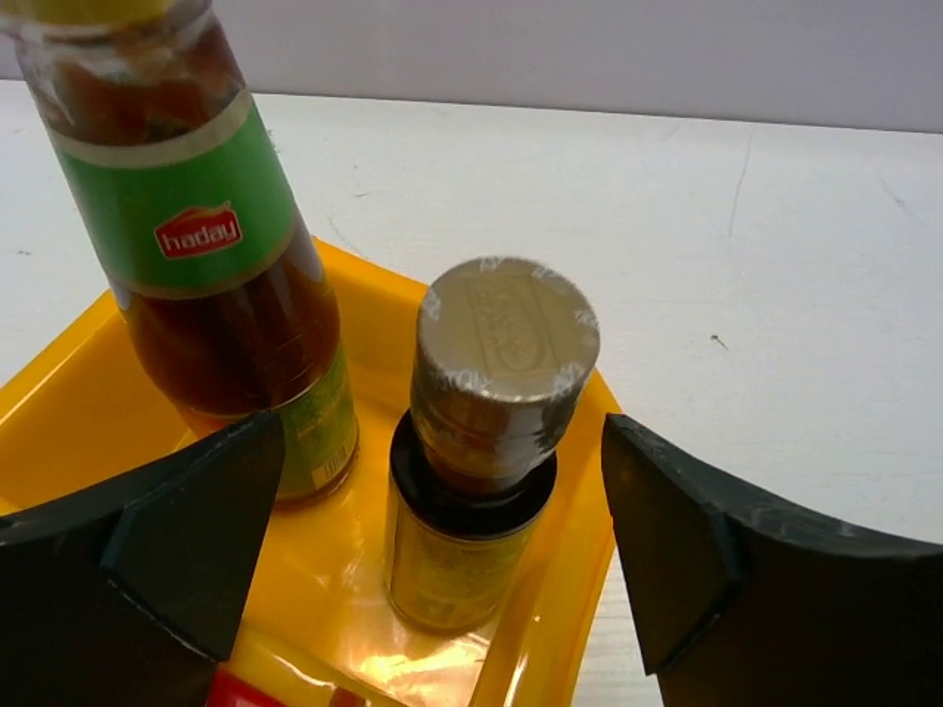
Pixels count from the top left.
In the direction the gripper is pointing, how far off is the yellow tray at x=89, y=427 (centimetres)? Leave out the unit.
1.3
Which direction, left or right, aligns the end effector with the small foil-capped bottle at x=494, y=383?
right
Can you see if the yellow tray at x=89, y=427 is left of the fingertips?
Yes.
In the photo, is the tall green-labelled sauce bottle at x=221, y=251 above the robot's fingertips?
Yes.
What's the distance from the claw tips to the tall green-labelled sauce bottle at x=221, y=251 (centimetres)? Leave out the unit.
6.7
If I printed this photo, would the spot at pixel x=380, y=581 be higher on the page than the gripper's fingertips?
No.
